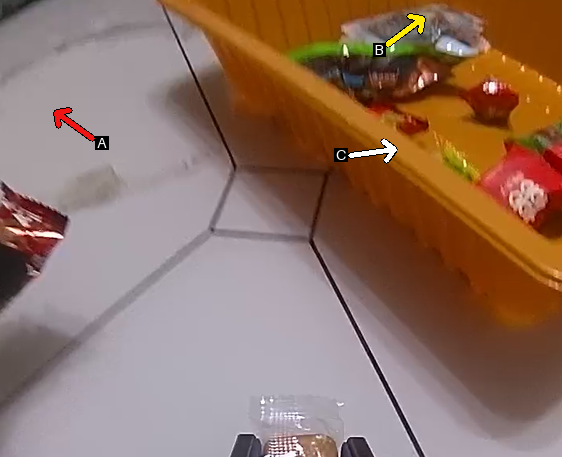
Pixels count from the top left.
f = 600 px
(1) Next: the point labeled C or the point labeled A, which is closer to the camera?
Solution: the point labeled C
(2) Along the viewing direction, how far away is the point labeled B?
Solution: about 34.8 centimeters
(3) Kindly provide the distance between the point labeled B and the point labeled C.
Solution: about 20.1 centimeters
